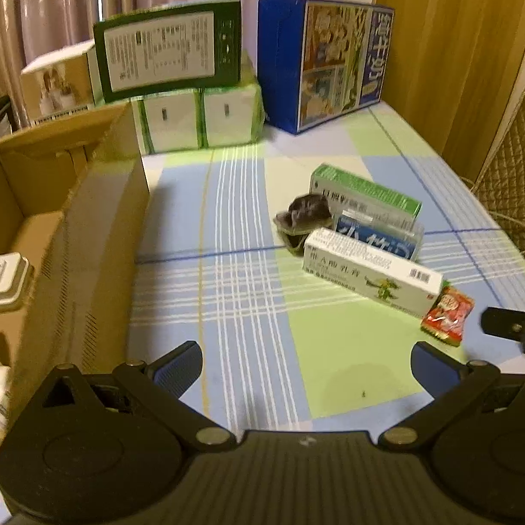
Distance (the brown cardboard box at (61,192), the long white carton at (391,279)): 40.5 cm
gripper opening for the long white carton at (391,279): 4.5 cm
the long white carton at (391,279) overall length: 12.5 cm
which farther the brown cardboard box at (61,192) vs the long white carton at (391,279): the brown cardboard box
